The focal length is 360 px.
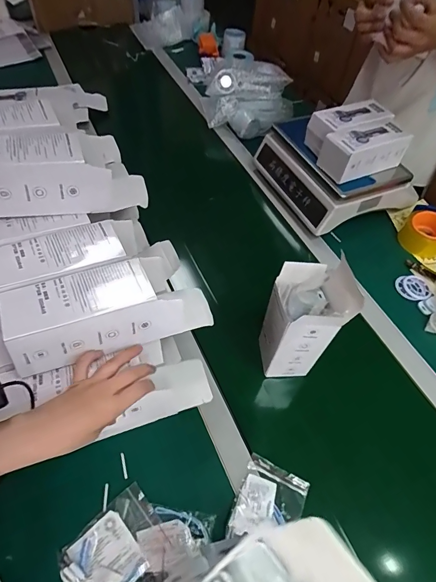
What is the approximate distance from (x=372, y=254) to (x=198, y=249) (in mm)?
474

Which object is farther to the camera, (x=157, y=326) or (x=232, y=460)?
(x=232, y=460)

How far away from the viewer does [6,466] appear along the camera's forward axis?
33.1 centimetres

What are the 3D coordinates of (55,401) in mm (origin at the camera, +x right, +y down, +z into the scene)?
(-170, 115, 376)

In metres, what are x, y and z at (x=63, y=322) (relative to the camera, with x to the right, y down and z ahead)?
(-0.165, 0.034, 0.385)

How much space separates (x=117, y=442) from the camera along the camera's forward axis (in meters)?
0.521

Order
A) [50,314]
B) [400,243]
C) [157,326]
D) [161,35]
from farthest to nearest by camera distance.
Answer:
[161,35]
[400,243]
[157,326]
[50,314]

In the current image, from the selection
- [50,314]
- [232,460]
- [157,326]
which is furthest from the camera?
[232,460]

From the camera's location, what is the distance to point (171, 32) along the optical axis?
4.156 feet

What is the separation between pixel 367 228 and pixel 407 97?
299 mm

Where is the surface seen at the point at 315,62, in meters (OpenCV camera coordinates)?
(0.428, -1.010, 1.594)

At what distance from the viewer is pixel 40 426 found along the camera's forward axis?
35.0cm

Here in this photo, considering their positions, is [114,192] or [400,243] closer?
[114,192]

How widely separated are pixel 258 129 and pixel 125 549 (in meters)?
0.947

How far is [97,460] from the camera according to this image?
50.7 centimetres

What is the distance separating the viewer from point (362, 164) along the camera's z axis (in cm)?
69.1

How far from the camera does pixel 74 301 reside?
409 millimetres

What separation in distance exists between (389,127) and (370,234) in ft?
0.689

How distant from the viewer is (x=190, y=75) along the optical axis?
3.688 feet

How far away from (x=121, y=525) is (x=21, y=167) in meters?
0.457

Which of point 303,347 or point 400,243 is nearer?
point 303,347

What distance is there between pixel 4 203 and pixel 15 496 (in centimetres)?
36.9

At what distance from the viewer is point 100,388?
0.386 m
